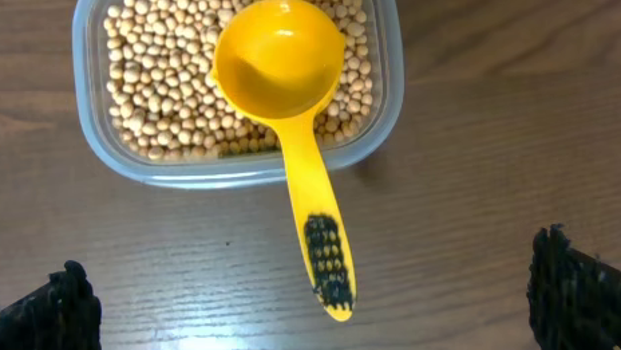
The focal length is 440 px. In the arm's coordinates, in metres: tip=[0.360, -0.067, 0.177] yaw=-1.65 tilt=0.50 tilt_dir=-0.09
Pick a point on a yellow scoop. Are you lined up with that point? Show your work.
Yellow scoop: pixel (279, 52)
Where the gripper would land: (297, 228)
Error right in the picture ~ -0.010 m
Error up in the picture ~ 0.087 m
Picture right, in the arm's axes = (cos(yaw), sin(yaw)) = (cos(-1.65), sin(-1.65)) = (-0.079, -0.997)
Picture up, in the arm's axes = (-sin(yaw), cos(yaw)) = (0.997, -0.079)
Move = error right * picture right + error up * picture up = -0.010 * (-0.079, -0.997) + 0.087 * (0.997, -0.079) = (0.088, 0.003) m
New position = tip + move = (0.360, -0.067) + (0.088, 0.003) = (0.448, -0.064) m
Distance to move = sqrt(0.088**2 + 0.003**2) = 0.088 m
Lined up (within 0.02 m)? 0.088 >= 0.02, so no
